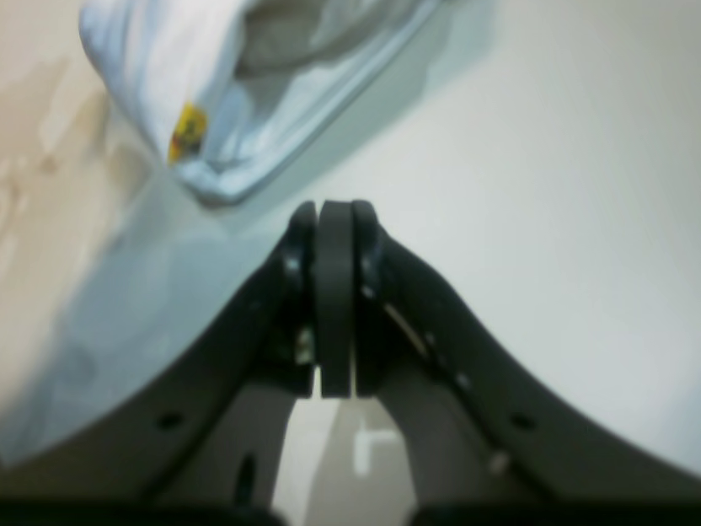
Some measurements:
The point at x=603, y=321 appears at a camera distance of 7.0 inches.
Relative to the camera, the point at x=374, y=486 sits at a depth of 7.6 inches.
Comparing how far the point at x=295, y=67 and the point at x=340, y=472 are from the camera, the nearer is the point at x=340, y=472.
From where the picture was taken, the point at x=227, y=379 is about 2.6 inches away.
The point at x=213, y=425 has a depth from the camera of 2.3 inches.
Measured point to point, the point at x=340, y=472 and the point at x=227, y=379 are 5.9 inches apart.
